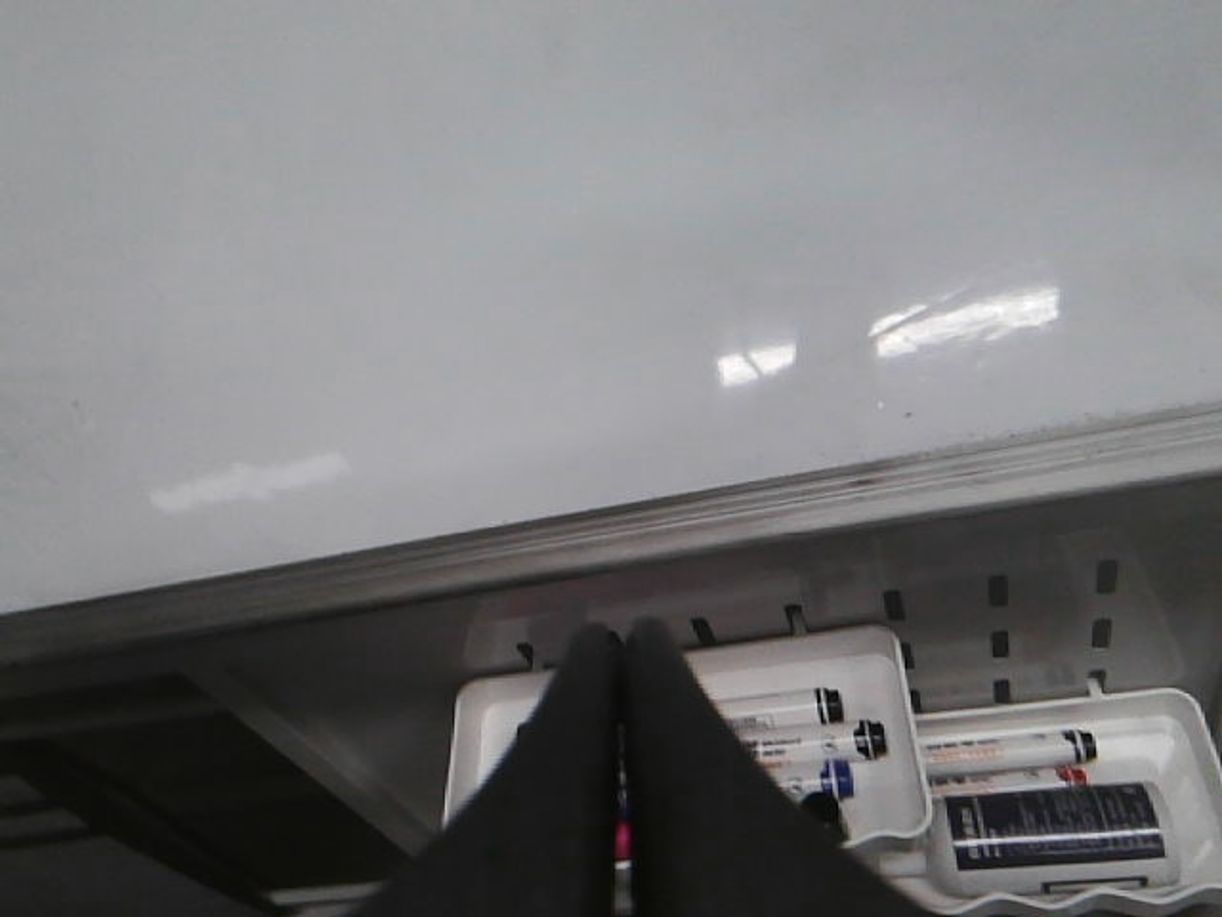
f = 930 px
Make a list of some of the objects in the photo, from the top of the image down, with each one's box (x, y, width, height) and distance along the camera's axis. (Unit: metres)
- white whiteboard: [0, 0, 1222, 609]; 0.299 m
- white plastic tray: [443, 627, 489, 221]; 0.353 m
- whiteboard marker: [716, 688, 128, 44]; 0.389 m
- white plastic tray: [892, 690, 330, 227]; 0.414 m
- whiteboard marker: [739, 720, 149, 50]; 0.371 m
- whiteboard marker: [920, 730, 178, 48]; 0.426 m
- whiteboard marker: [771, 760, 84, 42]; 0.365 m
- whiteboard marker: [930, 766, 158, 31]; 0.419 m

